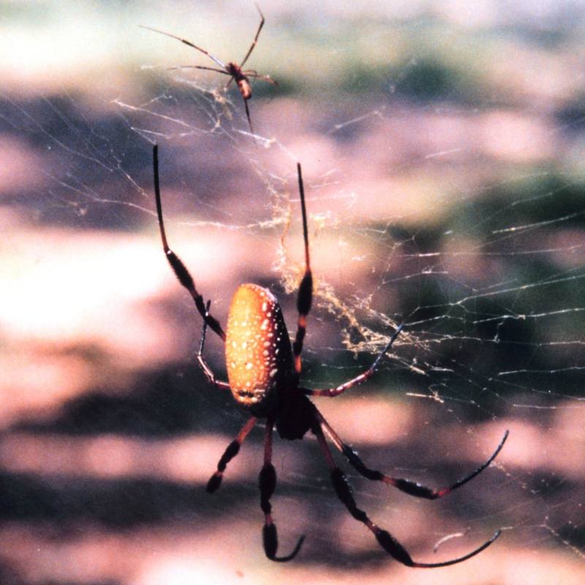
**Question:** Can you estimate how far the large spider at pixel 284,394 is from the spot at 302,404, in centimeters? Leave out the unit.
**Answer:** 0.8

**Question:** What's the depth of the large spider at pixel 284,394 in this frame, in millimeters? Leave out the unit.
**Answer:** 165

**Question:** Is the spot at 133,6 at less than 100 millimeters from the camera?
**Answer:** No

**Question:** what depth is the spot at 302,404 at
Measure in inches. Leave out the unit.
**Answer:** 6.8

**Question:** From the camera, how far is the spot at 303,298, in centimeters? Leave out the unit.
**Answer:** 14.7

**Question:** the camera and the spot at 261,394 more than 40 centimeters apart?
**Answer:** No

